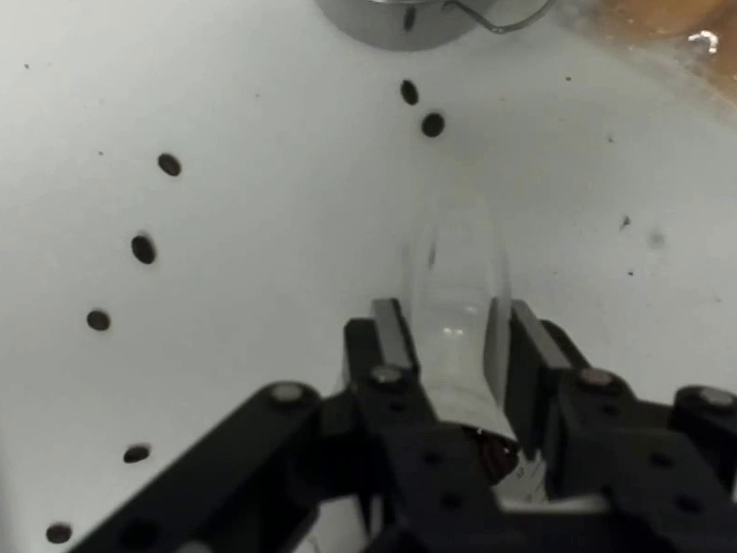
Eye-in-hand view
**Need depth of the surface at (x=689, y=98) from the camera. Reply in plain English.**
From where the picture was taken, the surface at (x=689, y=98) is about 29.8 centimetres away.

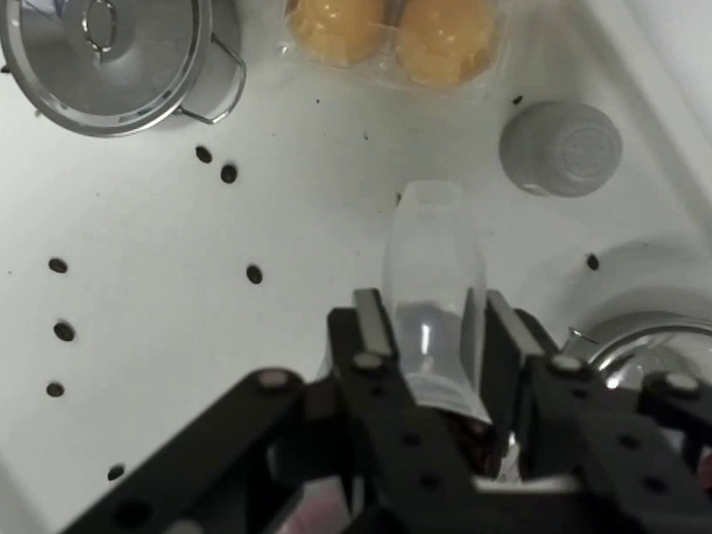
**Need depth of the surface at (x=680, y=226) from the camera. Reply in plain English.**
From where the picture was taken, the surface at (x=680, y=226) is about 33.6 centimetres away.

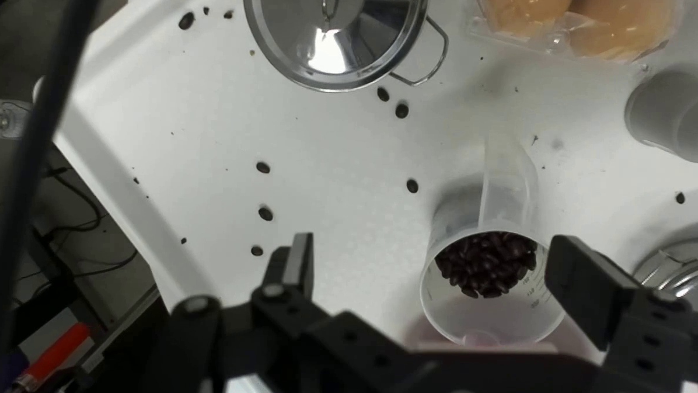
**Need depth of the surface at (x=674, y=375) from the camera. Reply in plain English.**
From where the picture was taken, the surface at (x=674, y=375) is about 8.3 centimetres away.

